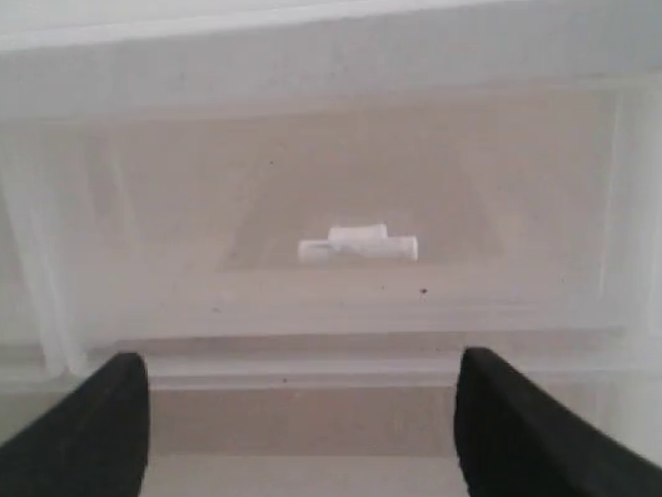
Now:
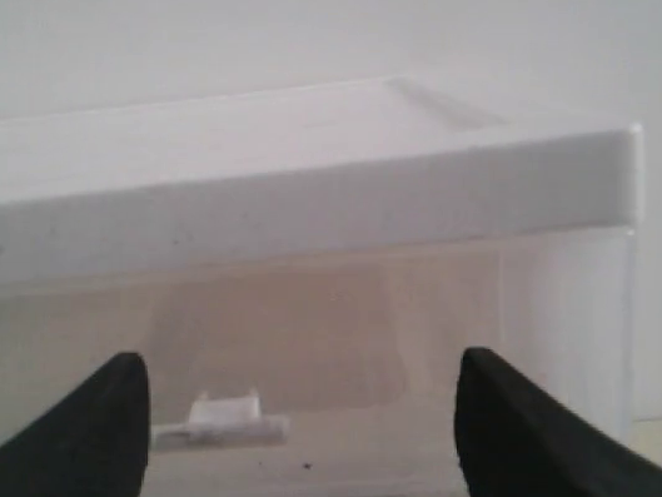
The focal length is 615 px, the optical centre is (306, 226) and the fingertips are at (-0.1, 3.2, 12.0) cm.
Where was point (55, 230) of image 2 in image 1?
[228, 59]
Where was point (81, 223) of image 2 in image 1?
[251, 53]
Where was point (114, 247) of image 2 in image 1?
[278, 76]
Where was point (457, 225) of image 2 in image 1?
[583, 65]
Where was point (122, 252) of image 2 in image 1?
[284, 81]
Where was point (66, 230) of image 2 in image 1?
[237, 59]
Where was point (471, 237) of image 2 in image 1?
[594, 76]
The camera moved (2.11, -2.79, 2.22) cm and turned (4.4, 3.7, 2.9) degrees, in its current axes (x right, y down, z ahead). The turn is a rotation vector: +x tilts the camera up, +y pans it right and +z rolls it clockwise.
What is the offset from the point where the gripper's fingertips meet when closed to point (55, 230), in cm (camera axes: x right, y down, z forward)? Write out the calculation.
In image 1: (228, 59)
Lens distortion: small
Corrected for the turn = (228, 59) rotated by (-4.4, -3.7, -2.9) degrees = (182, 112)
Shift in x = 182 − 55 = 127 px
Pixels from centre = 182 − 306 = -124 px
Depth = (focal length × move right − pixels from centre × move ahead) ÷ shift = (615 × 2.11 − (-124) × 2.22) ÷ 127 = (1297.65 − (-275.28)) ÷ 127 = 1572.93 ÷ 127 = 12.4 cm
Right of the camera = (x − centre x) × depth ÷ focal length = (55 − 306) × 12.4 ÷ 615 = -5.1 cm
Down from the camera = (y − centre y) × depth ÷ focal length = (230 − 226) × 12.4 ÷ 615 = 0.1 cm
Offset = (right, down, depth) − fingertips = (-5.1, 0.1, 12.4) − (-0.1, 3.2, 12.0) = (-5.0, -3.1, 0.4) cm
Between the fingers? no
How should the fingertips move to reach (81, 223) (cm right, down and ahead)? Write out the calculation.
In image 1: (251, 53)
Lens distortion: small
Corrected for the turn = (251, 53) rotated by (-4.4, -3.7, -2.9) degrees = (205, 106)
Shift in x = 205 − 81 = 124 px
Pixels from centre = 205 − 306 = -101 px
Depth = (focal length × move right − pixels from centre × move ahead) ÷ shift = (615 × 2.11 − (-101) × 2.22) ÷ 124 = (1297.65 − (-224.22)) ÷ 124 = 1521.87 ÷ 124 = 12.3 cm
Right of the camera = (x − centre x) × depth ÷ focal length = (81 − 306) × 12.3 ÷ 615 = -4.5 cm
Down from the camera = (y − centre y) × depth ÷ focal length = (223 − 226) × 12.3 ÷ 615 = -0.1 cm
Offset = (right, down, depth) − fingertips = (-4.5, -0.1, 12.3) − (-0.1, 3.2, 12.0) = (-4.4, -3.3, 0.3) cm
Between the fingers? no
